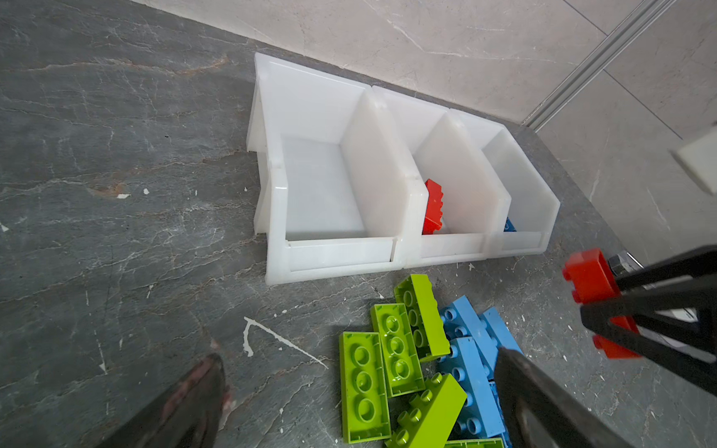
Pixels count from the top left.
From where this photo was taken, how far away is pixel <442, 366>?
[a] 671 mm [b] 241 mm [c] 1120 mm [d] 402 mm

[b]

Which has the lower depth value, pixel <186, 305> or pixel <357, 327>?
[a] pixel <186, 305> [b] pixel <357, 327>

[a]

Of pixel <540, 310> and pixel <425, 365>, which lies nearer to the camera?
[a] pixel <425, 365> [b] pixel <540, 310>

[a]

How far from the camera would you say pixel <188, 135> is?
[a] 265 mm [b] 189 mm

[a]

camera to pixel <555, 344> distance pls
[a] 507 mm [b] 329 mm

[b]

